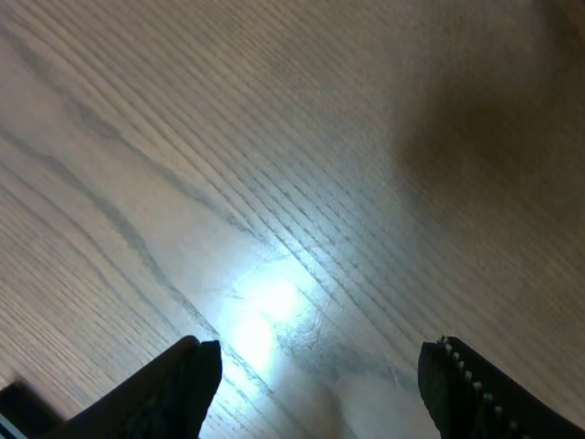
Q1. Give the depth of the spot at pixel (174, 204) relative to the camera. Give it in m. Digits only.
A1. 0.242

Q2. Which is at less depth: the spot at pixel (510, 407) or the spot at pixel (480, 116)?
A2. spot at pixel (510, 407)

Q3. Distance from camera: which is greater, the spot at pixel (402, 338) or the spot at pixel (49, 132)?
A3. spot at pixel (49, 132)

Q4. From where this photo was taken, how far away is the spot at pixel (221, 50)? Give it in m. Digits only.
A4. 0.222

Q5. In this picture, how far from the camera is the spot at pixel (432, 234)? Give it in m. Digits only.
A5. 0.208

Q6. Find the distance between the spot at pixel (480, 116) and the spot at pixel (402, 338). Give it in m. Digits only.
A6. 0.127

